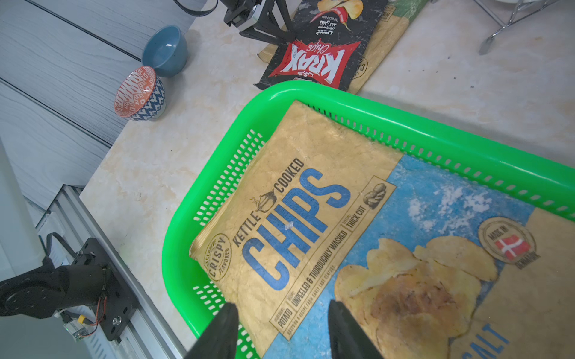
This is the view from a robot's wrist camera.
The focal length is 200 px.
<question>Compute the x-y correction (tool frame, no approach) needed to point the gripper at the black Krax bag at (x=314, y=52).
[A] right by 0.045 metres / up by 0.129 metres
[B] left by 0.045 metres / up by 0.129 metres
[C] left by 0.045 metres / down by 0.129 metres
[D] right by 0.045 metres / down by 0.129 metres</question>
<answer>A</answer>
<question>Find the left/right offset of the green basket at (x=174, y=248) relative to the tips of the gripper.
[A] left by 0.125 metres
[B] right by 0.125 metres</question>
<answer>A</answer>
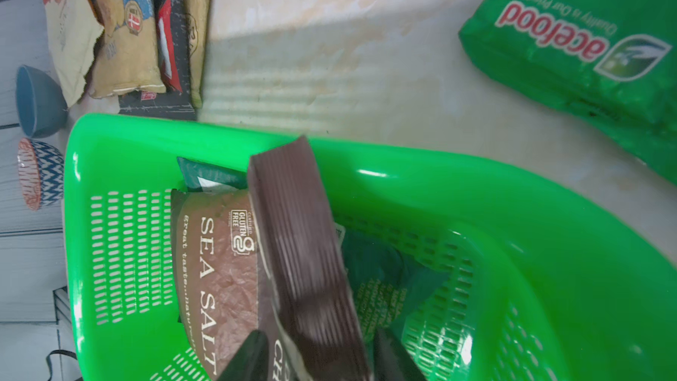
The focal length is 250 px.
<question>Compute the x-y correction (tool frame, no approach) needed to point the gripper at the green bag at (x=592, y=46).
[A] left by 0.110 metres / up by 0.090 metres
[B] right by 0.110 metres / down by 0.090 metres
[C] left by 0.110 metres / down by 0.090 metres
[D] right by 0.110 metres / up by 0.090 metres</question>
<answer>D</answer>
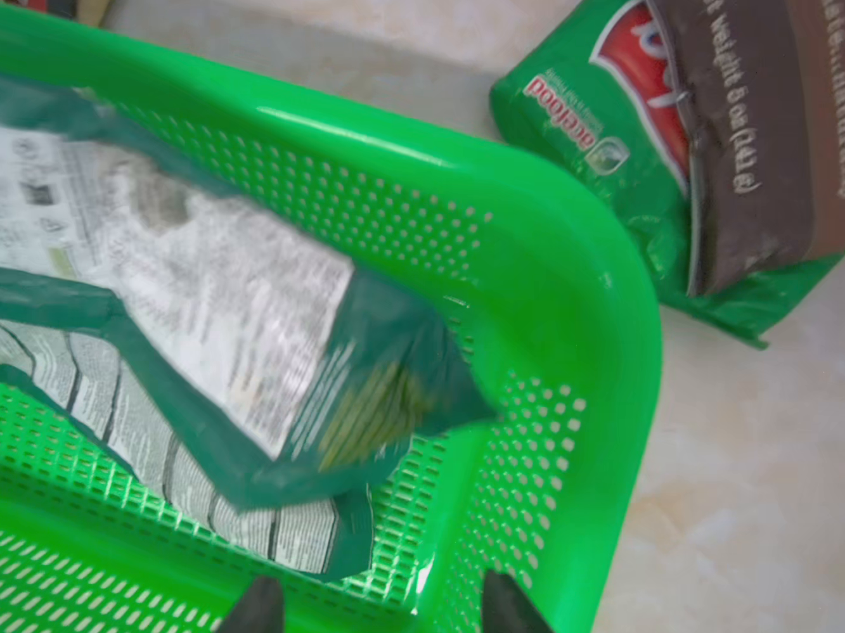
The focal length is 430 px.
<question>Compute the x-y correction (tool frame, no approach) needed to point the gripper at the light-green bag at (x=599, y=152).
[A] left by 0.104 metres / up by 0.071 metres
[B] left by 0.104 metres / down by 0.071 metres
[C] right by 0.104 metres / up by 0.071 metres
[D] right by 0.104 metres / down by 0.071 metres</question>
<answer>C</answer>
